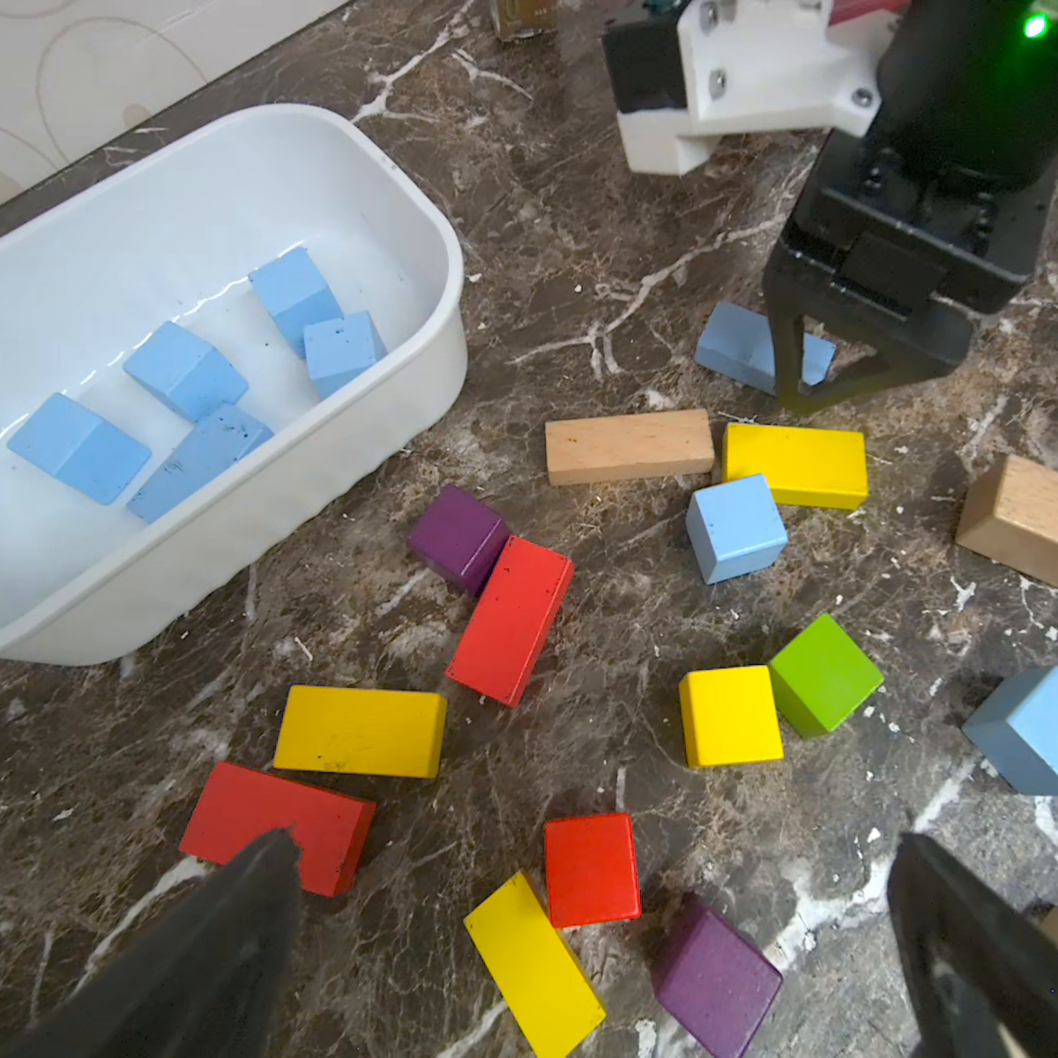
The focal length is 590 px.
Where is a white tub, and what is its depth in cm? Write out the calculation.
Location: (268, 532)
Endpoints: (29, 222), (232, 575)
Size in the image = √((232 - 29)² + (575 - 222)²) = 407 px
Actual size ≈ 16.8 cm
Distance from the camera = focal length × actual size / size in the image = 590 × 16.8 / 407 = 24.4 cm
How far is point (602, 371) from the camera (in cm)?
29.9
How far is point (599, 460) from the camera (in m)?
0.26
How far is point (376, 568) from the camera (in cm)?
26.4
